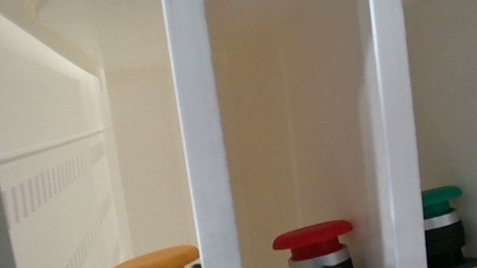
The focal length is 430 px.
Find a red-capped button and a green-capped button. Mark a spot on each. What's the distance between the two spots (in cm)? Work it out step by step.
Red-capped button: pixel (311, 241), depth ≈ 19.0 cm
Green-capped button: pixel (435, 198), depth ≈ 22.1 cm
Difference across the image ≈ 6.7 cm
Depth difference = 22.1 - 19.0 = 3.1 cm
Straight-line distance = √(difference across the image² + depth difference²) = √(6.7² + 3.1²) = 7.4 cm
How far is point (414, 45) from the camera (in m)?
0.24
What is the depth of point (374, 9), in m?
0.14
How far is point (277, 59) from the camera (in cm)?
25.3
